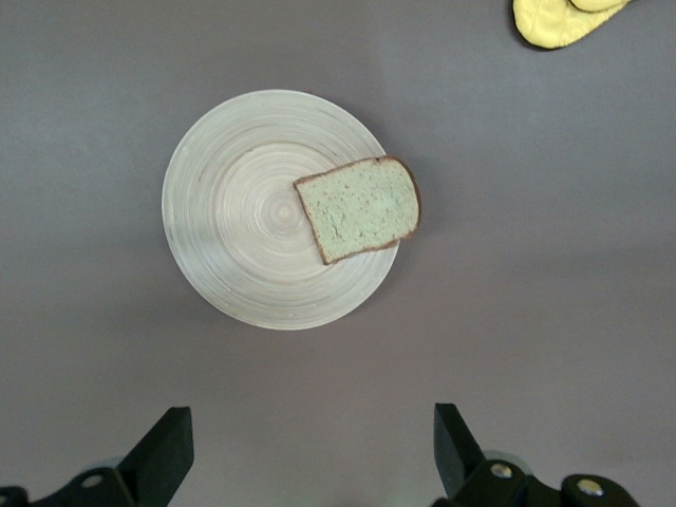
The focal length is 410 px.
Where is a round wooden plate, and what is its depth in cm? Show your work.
Position in the image: (238, 227)
Edges: (259, 92), (294, 329)
Span in the image = sqrt((294 - 259)**2 + (329 - 92)**2) = 240 px
True span ~ 30.2 cm
Depth = focal length * true span / span in the image = 410 * 30.2 / 240 = 51.6 cm
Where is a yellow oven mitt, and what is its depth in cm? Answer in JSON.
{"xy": [560, 18], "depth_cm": 46.9}
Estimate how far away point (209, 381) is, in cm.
61.4
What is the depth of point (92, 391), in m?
0.620
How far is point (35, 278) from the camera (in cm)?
57.7
